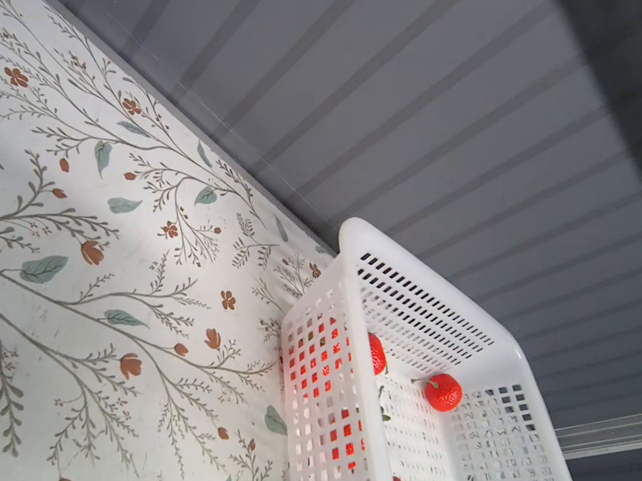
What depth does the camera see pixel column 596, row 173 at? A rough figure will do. Approximately 49 centimetres.
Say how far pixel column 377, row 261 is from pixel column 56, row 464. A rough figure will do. They're about 25 centimetres apart.
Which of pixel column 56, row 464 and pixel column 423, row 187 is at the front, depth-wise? Pixel column 56, row 464 is closest.
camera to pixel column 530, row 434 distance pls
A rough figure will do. Depth: 49 centimetres.
